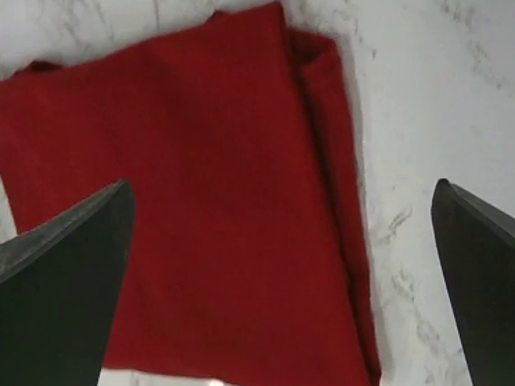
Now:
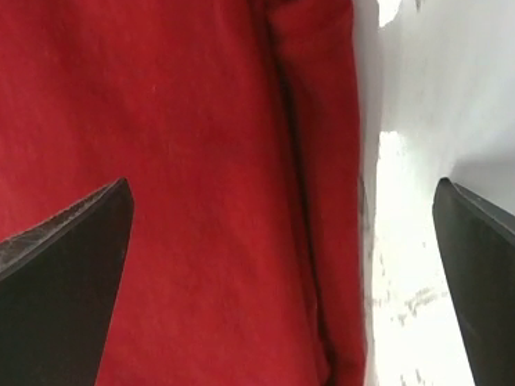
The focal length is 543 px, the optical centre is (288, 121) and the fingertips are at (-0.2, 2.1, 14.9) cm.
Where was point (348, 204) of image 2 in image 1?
[350, 172]
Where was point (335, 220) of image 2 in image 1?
[343, 182]
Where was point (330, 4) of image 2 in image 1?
[329, 62]
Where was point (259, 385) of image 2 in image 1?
[308, 302]
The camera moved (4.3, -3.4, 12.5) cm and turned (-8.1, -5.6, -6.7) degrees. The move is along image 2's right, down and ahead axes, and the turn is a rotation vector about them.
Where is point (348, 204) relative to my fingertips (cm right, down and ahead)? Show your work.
Match in image 1: (350, 172)
Lens distortion: small
Corrected for the turn = (350, 172) rotated by (8.1, 5.6, 6.7) degrees = (402, 105)
Disparity in y = 105 − 204 = -99 px
Pixels from centre = 105 − 121 = -16 px
Depth = (focal length × move down − pixels from centre × move ahead) ÷ disparity = (543 × (-3.4) − (-16) × 12.5) ÷ (-99) = (-1846.2 − (-200)) ÷ (-99) = -1646.2 ÷ (-99) = 16.6 cm
Right of the camera = (x − centre x) × depth ÷ focal length = (348 − 288) × 16.6 ÷ 543 = 1.8 cm
Down from the camera = (y − centre y) × depth ÷ focal length = (204 − 121) × 16.6 ÷ 543 = 2.5 cm
Offset = (right, down, depth) − fingertips = (1.8, 2.5, 16.6) − (-0.2, 2.1, 14.9) = (2.0, 0.4, 1.7) cm
Would closing now pinch that exact spot? maybe
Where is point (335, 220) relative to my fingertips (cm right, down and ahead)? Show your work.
Match in image 1: (343, 182)
Lens distortion: small
Corrected for the turn = (343, 182) rotated by (8.1, 5.6, 6.7) degrees = (394, 115)
Disparity in y = 115 − 220 = -105 px
Pixels from centre = 115 − 121 = -6 px
Depth = (focal length × move down − pixels from centre × move ahead) ÷ disparity = (543 × (-3.4) − (-6) × 12.5) ÷ (-105) = (-1846.2 − (-75)) ÷ (-105) = -1771.2 ÷ (-105) = 16.9 cm
Right of the camera = (x − centre x) × depth ÷ focal length = (335 − 288) × 16.9 ÷ 543 = 1.5 cm
Down from the camera = (y − centre y) × depth ÷ focal length = (220 − 121) × 16.9 ÷ 543 = 3.1 cm
Offset = (right, down, depth) − fingertips = (1.5, 3.1, 16.9) − (-0.2, 2.1, 14.9) = (1.7, 1.0, 2.0) cm
Would closing now pinch that exact spot? no
